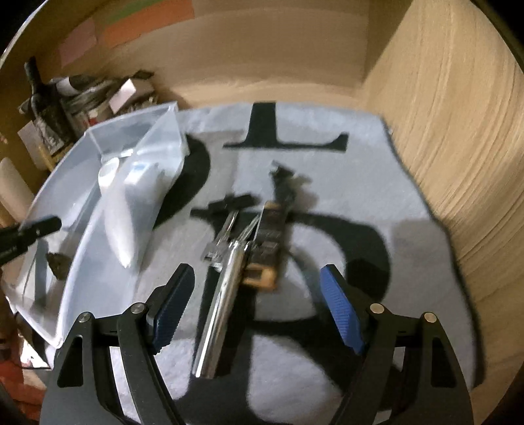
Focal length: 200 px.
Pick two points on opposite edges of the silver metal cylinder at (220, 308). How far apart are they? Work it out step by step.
Physical span ~ 1.4 cm
Edges: (210, 306), (231, 312)
Span in pixels = sqrt((231 - 210)**2 + (312 - 306)**2) = 22 px
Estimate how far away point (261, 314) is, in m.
0.128
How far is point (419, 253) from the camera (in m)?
0.138
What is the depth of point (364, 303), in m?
0.072
